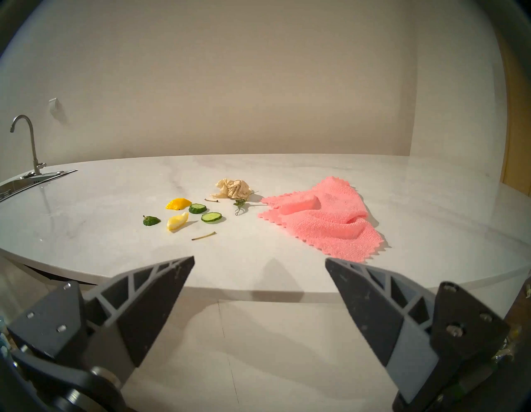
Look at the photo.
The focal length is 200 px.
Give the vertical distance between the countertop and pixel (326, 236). About 0.0 cm
